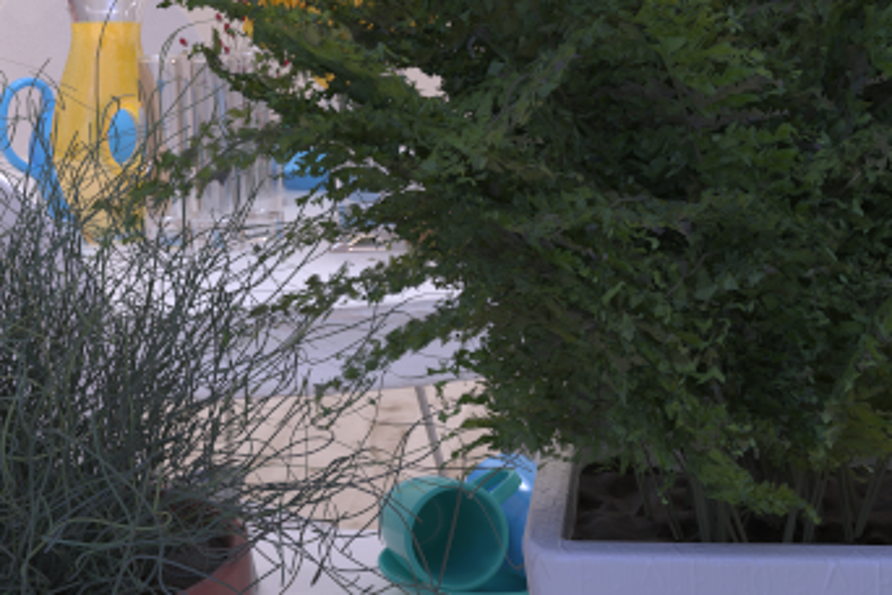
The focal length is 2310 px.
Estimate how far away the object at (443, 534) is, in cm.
120.9
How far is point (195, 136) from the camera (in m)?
2.20
